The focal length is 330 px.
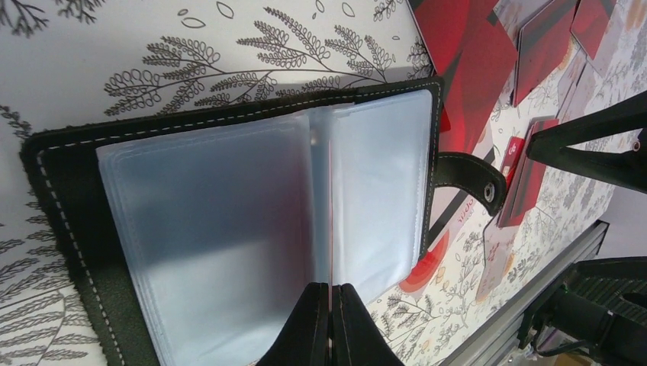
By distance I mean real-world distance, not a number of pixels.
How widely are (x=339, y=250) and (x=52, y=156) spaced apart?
0.322ft

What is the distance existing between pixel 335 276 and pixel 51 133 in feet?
0.349

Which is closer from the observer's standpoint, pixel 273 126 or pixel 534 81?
pixel 273 126

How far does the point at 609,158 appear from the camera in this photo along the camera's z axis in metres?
0.174

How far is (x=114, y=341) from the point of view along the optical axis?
0.319 feet

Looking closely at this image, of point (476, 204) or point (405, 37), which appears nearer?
point (405, 37)

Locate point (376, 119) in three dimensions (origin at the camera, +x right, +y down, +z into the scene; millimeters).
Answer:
(20, -25, 130)

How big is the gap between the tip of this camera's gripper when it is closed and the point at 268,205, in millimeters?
37

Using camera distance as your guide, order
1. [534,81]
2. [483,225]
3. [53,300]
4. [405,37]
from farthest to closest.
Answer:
[483,225], [534,81], [405,37], [53,300]

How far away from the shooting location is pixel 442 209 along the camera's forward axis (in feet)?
0.680

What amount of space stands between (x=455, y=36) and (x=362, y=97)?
69 mm

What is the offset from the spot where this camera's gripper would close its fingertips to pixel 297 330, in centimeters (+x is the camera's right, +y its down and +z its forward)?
(-0.7, -0.5, -3.0)

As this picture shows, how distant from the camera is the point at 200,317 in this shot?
0.108m

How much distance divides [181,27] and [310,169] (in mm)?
59

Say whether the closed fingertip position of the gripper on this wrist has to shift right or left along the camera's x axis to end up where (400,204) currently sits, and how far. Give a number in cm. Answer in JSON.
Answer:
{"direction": "right", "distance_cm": 3.4}

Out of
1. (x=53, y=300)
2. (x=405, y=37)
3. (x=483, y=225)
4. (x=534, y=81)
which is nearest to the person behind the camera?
(x=53, y=300)

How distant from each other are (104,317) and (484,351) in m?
0.400

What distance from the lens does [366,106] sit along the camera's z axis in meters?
0.125

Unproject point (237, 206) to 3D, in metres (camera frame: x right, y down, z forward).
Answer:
(-0.028, 0.008, 0.104)

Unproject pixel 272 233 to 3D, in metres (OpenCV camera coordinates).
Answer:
(-0.018, 0.018, 0.116)

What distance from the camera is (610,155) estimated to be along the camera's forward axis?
0.577ft

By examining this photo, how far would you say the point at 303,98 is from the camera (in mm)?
117

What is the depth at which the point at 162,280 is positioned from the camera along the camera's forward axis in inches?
3.82

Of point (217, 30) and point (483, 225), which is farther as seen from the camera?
point (483, 225)

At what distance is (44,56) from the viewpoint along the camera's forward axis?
0.073 meters

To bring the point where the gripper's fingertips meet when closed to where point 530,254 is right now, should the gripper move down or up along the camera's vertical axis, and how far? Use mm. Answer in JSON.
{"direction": "down", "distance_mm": 51}

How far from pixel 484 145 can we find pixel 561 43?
0.113 m
